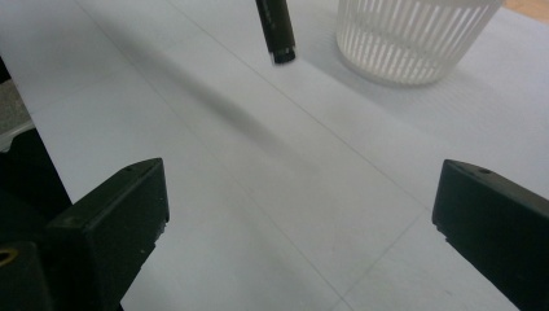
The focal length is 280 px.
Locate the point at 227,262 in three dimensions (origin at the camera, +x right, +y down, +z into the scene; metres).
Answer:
(-0.032, 0.073, 0.190)

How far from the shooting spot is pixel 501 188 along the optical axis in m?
0.073

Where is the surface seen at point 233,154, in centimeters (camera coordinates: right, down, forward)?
(-3.4, 0.0, 23.8)

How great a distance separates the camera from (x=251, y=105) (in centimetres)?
26.8

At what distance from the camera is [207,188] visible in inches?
8.72

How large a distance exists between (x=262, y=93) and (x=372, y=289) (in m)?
0.190

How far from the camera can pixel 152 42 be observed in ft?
1.073

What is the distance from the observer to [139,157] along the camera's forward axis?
9.41 inches

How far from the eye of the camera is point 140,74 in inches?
11.68

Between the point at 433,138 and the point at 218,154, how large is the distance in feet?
0.607

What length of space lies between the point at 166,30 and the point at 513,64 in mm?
386

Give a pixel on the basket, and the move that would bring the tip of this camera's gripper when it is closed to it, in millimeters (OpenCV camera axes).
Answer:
[414,39], offset (107, -102, 118)

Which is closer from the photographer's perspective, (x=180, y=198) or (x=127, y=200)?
(x=127, y=200)

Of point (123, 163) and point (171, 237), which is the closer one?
point (171, 237)

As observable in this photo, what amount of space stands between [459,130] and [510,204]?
20.7 cm

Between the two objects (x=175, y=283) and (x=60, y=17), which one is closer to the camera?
(x=175, y=283)

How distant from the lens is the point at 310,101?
10.58 inches

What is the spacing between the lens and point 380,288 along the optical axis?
17.9cm
